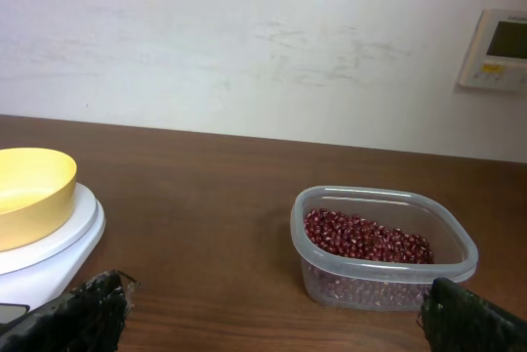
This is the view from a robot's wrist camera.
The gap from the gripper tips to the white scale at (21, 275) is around 11 in.
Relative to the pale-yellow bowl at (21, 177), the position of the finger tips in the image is lower.
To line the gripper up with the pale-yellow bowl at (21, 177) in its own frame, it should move 11 in left and 3 in down.
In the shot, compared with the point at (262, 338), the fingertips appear higher.
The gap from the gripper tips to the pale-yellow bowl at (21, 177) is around 14 in.
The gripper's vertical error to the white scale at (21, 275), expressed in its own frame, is 5 in down.
